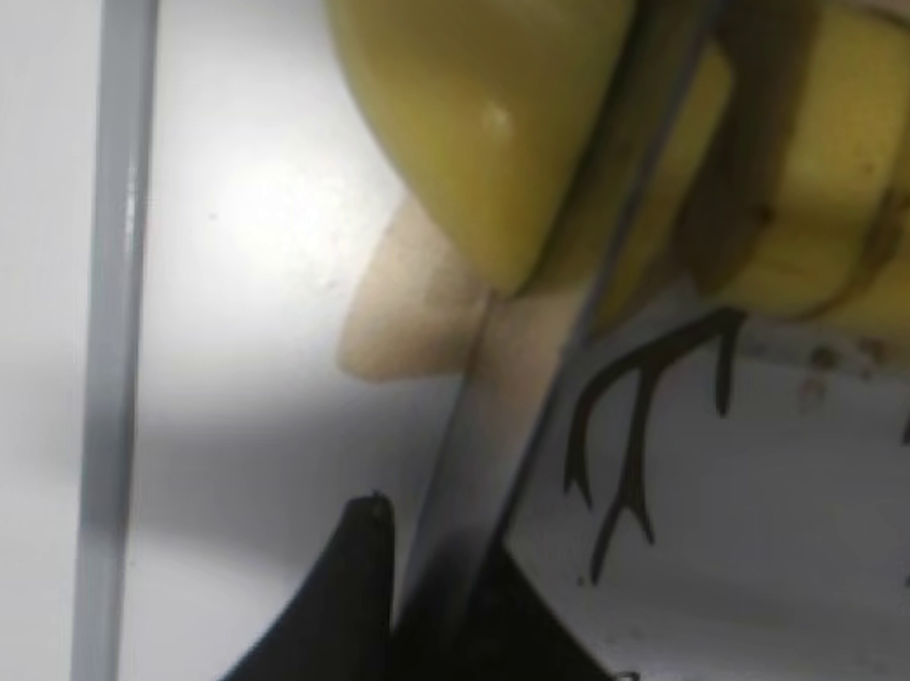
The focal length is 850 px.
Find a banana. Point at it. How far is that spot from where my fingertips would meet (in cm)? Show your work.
Where the fingertips would meet: at (416, 569), depth ≈ 12.0 cm
Banana: at (800, 170), depth ≈ 8.3 cm
Ahead = object depth - fingertip depth = 8.3 - 12.0 = -3.7 cm
Right of the fingertips ≈ 3.6 cm
Down from the fingertips ≈ -4.9 cm
Straight-line distance = sqrt(ahead^2 + right^2 + down^2) = sqrt((-3.7)^2 + 3.6^2 + (-4.9)^2) = 7.1 cm
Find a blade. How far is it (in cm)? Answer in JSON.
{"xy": [455, 515], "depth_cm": 11.0}
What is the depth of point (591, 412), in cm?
12.2
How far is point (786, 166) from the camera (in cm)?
8.4
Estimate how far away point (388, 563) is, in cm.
9.9
